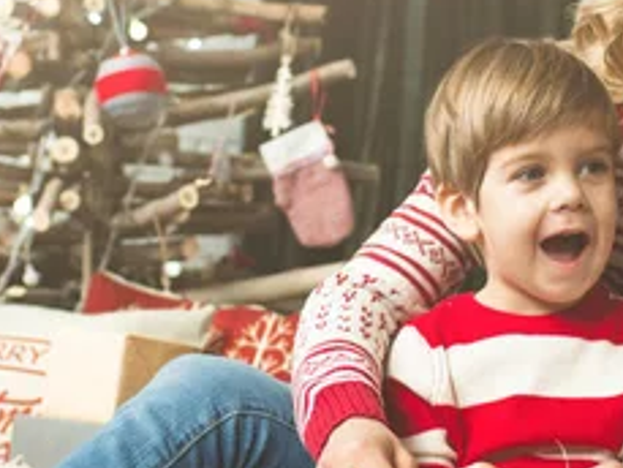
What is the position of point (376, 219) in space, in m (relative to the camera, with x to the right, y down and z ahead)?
(0.14, -0.03, 3.47)

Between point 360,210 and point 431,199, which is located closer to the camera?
point 431,199

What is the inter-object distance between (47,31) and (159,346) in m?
0.89

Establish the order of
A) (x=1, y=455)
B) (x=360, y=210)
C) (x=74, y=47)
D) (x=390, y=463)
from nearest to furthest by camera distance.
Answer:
1. (x=390, y=463)
2. (x=1, y=455)
3. (x=74, y=47)
4. (x=360, y=210)

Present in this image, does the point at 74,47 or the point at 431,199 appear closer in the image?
the point at 431,199

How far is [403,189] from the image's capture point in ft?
11.4

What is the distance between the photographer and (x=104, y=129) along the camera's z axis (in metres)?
2.81

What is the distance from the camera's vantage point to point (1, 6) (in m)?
2.77

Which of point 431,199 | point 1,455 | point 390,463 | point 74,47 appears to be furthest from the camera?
point 74,47

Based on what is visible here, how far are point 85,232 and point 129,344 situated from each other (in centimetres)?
79

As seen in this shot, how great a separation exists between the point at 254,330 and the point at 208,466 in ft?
3.21

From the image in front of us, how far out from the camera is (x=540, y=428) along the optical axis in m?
1.33

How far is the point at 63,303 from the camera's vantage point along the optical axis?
308cm

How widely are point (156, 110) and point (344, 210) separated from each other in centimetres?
43

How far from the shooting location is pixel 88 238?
292cm

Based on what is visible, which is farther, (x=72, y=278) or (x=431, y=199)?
(x=72, y=278)

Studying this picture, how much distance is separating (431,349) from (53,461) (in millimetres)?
791

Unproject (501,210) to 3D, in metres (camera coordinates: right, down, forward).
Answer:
(0.17, -0.02, 1.40)

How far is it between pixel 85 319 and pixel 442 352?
111 centimetres

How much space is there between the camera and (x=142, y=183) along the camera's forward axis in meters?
3.05

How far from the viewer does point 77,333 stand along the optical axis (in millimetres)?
2224

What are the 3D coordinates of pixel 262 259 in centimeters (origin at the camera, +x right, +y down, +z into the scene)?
(-11, 6, 355)

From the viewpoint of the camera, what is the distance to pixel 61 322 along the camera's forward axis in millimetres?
2332
